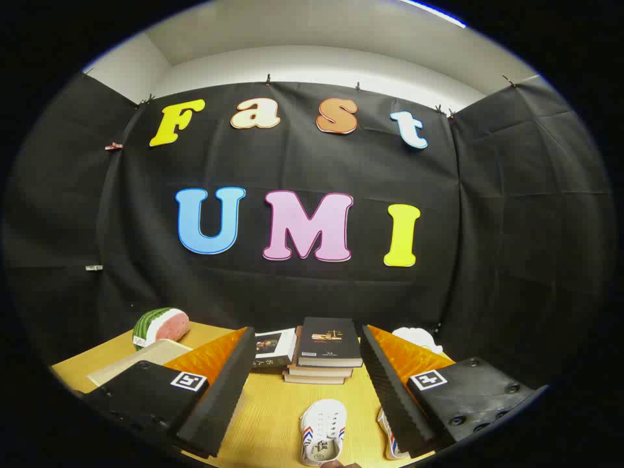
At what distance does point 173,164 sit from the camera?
862 millimetres

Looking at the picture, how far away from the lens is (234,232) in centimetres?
88.2

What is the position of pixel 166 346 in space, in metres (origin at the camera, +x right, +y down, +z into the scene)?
(-0.334, 0.288, 0.336)

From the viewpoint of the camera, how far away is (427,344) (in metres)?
0.493

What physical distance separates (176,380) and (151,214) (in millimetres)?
1093

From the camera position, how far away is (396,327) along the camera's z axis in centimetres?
92.6

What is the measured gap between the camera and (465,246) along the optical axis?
36.91 inches

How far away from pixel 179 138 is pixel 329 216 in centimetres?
93.0

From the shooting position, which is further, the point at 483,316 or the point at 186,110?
the point at 186,110

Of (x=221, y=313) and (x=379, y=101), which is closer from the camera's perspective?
(x=221, y=313)

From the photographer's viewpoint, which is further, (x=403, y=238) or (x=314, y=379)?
(x=403, y=238)

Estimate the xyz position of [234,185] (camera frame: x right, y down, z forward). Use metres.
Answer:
(-0.346, -0.251, 0.890)

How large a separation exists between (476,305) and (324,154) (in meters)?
1.160

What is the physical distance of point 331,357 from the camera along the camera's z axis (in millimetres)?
445

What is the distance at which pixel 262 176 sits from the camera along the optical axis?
90.2cm

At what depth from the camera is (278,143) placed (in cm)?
91.3

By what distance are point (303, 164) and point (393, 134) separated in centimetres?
54.1

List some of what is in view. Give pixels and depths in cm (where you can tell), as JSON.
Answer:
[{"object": "watermelon slice", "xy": [160, 324], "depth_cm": 50.5}, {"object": "flat beige tray", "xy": [119, 366]}, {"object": "wooden table", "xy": [274, 416]}]
